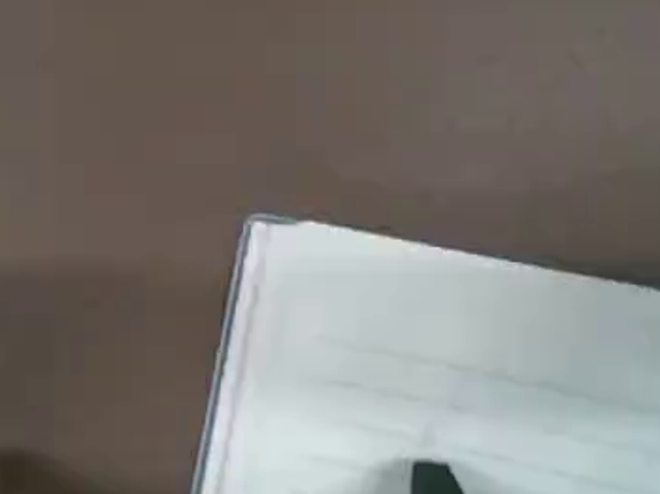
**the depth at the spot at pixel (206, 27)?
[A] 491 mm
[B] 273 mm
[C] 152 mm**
C

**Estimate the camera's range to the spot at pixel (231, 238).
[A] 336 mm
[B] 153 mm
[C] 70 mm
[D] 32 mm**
B

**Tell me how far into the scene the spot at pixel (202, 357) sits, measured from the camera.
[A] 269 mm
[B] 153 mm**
B

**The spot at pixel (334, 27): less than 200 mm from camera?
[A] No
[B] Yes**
B

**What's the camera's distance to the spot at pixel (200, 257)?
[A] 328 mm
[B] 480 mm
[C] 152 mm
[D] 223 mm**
C

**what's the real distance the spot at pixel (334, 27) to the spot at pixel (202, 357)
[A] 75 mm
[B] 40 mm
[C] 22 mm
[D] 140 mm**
A

